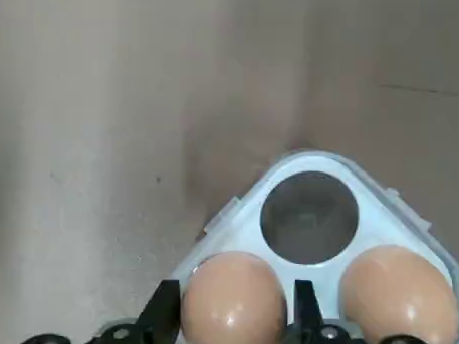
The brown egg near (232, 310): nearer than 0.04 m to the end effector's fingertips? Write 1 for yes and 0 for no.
1
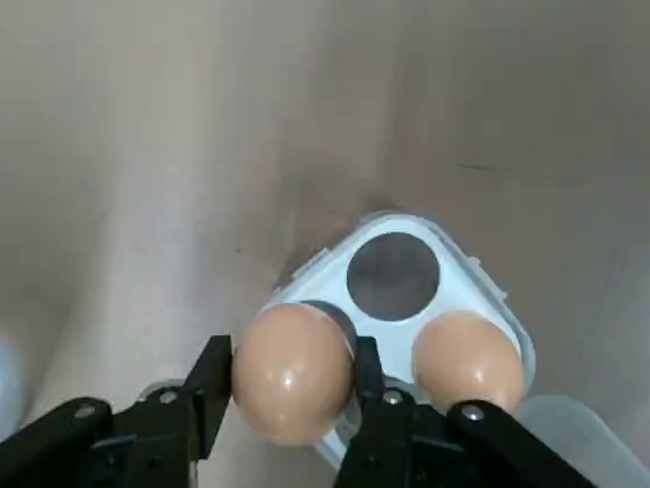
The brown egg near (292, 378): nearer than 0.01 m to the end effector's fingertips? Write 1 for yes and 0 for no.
0
